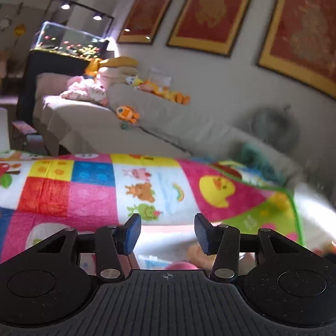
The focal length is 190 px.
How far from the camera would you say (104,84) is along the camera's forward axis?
1.76 m

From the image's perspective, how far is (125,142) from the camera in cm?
106.7

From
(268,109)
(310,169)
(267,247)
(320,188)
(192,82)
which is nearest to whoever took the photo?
(267,247)

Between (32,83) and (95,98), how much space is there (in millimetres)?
821

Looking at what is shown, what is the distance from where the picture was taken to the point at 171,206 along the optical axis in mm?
433

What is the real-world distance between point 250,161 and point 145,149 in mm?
563

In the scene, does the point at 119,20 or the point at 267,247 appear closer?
the point at 267,247

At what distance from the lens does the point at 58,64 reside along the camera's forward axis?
1675 millimetres

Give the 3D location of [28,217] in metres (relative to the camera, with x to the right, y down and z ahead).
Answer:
(-0.229, 0.080, 0.251)

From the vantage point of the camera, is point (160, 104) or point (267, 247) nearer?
point (267, 247)

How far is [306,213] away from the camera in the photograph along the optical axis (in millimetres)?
399

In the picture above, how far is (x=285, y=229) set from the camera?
374 millimetres

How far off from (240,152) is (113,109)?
1.21 metres

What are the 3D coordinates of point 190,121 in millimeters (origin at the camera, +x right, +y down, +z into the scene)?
(149, -311, 1262)

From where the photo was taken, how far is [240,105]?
1252mm

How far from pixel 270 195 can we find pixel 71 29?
253.7 cm

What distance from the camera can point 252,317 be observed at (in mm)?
38
